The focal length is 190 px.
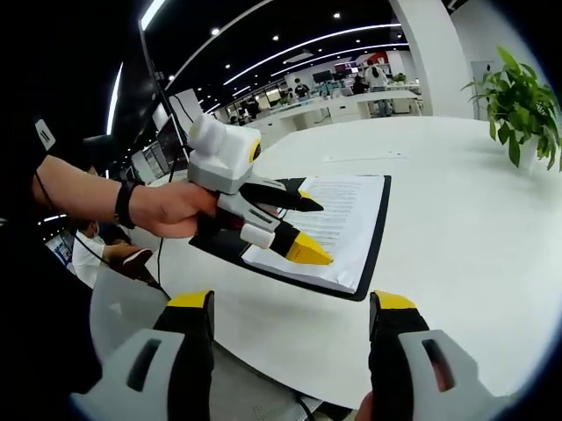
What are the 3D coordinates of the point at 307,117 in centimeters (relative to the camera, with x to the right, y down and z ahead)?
(38.2, -185.1, 316.9)

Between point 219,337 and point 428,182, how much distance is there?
50.6 cm

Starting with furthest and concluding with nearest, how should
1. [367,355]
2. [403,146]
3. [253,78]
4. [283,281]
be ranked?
[253,78] → [403,146] → [283,281] → [367,355]

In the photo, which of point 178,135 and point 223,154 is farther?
point 178,135

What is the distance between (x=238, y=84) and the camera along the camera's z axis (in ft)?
14.996

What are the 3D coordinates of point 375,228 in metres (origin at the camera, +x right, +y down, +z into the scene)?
(0.149, 0.024, 0.290)

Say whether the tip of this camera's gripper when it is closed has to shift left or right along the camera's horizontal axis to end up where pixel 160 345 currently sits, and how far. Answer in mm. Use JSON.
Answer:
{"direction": "left", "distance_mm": 73}

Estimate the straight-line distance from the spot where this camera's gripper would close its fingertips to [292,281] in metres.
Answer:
0.154

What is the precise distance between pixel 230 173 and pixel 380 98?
2.384 metres

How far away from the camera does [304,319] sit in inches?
8.51

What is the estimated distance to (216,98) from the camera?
453.8cm

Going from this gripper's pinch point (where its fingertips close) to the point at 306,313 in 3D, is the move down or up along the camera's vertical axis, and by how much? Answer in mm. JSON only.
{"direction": "down", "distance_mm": 71}

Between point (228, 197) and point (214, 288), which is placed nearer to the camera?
point (228, 197)

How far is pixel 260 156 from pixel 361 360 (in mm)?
966

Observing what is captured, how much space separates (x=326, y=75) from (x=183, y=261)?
5988 millimetres

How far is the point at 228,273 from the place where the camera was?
0.336 metres

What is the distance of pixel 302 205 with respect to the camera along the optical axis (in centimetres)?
27.0

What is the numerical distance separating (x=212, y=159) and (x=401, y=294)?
0.886ft

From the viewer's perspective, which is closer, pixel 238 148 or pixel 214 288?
pixel 238 148

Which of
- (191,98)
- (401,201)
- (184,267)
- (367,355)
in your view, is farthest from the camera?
(191,98)

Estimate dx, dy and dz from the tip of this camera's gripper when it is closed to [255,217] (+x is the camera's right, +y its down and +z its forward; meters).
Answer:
(-0.035, -0.058, 0.056)

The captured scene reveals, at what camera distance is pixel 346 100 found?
2187 mm

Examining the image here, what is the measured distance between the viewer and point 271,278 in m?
0.292

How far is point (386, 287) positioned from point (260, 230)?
17.9cm

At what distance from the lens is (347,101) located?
210.2 cm

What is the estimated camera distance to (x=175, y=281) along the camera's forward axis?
1.216 feet

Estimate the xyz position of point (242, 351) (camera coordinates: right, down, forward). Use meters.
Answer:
(-0.062, 0.188, 0.199)
